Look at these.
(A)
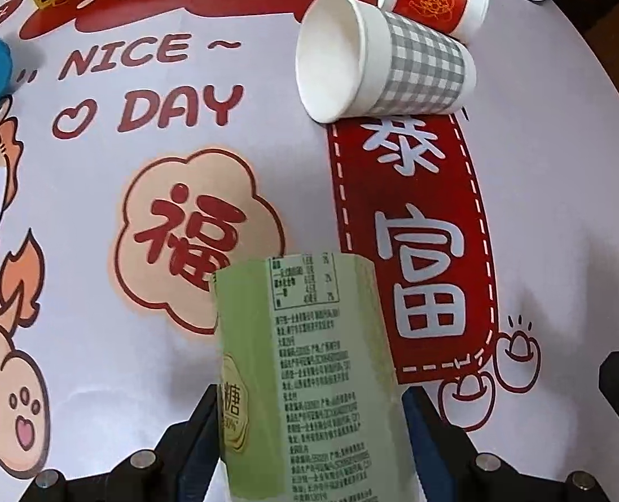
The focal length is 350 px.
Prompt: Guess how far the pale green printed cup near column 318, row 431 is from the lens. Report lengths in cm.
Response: 7.2

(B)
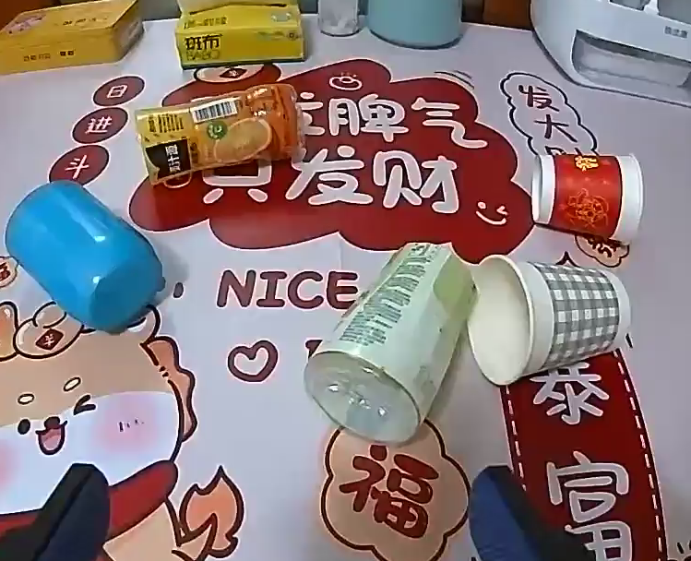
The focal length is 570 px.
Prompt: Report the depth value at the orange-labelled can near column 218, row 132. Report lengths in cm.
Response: 40.7

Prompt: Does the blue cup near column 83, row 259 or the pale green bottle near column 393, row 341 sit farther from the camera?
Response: blue cup

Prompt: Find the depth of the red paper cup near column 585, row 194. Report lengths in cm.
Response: 38.2

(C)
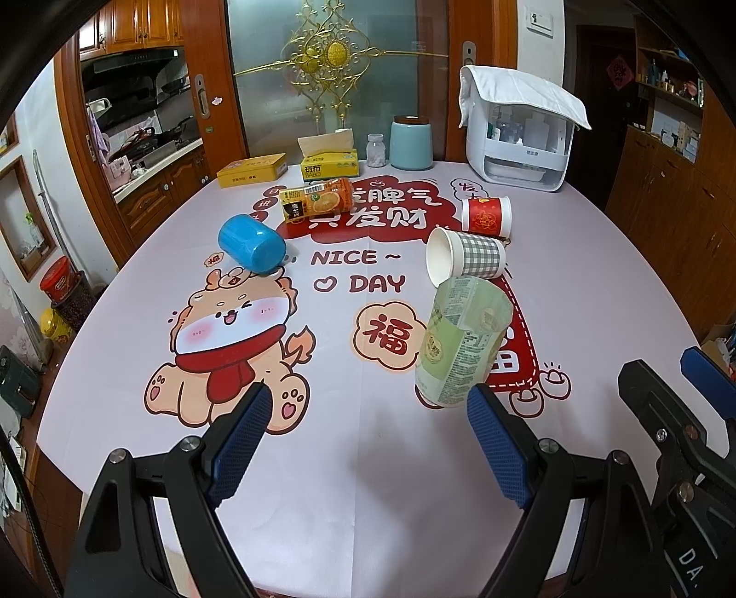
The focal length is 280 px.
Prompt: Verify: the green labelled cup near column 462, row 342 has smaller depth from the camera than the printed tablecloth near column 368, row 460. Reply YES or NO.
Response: YES

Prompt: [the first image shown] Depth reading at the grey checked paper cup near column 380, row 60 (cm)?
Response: 13.5

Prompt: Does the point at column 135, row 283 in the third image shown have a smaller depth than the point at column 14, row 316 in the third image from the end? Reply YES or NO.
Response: NO

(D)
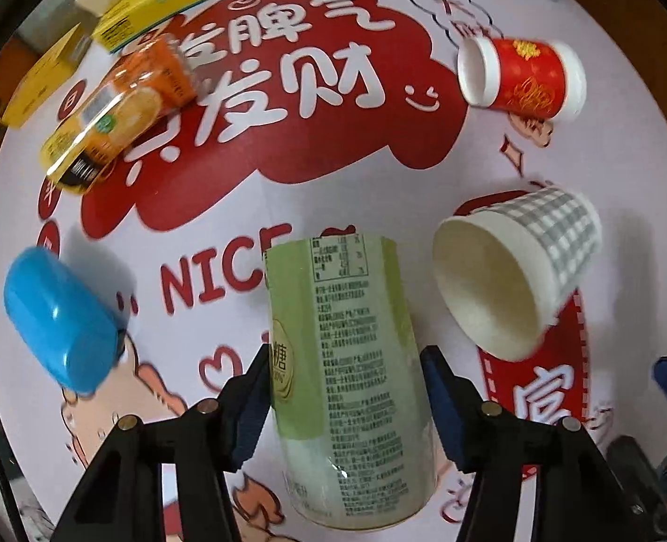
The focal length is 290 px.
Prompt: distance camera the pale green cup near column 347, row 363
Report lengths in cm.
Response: 7.9

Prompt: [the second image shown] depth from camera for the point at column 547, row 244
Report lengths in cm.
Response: 41.2

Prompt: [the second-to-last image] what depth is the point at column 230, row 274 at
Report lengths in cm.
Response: 38.5

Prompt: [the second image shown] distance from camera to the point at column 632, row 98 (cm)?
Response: 59.2

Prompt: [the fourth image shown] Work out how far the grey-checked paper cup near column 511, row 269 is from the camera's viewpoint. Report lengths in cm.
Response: 9.2

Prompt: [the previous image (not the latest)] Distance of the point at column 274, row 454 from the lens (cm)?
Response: 21.3

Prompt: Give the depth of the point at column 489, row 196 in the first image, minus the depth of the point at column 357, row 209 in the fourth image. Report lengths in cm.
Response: 3.8

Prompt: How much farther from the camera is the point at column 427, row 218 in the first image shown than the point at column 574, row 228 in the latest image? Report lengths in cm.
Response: 8.5

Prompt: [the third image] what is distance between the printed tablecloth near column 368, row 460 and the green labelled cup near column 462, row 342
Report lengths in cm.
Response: 12.4

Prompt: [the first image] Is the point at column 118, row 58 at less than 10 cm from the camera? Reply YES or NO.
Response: NO

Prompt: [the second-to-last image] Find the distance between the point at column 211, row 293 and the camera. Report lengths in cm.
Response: 35.8

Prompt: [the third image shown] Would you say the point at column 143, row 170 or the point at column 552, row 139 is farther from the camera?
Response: point at column 143, row 170

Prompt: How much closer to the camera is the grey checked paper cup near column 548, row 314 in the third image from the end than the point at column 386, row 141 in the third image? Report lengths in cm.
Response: 40.1

